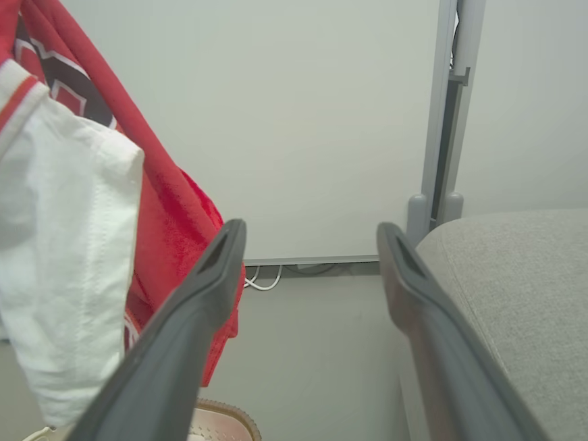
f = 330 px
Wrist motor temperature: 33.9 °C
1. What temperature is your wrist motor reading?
33.9 °C
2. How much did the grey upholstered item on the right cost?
I can't tell its price from a photo.
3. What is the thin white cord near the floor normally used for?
Carrying power or data
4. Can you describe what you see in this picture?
Between two grey gripper fingers I see pale panels and a grey floor, with red and white fabric hanging on the left and a grey upholstered item on the right.
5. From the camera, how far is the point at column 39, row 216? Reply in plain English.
Looks like 13.2 cm.
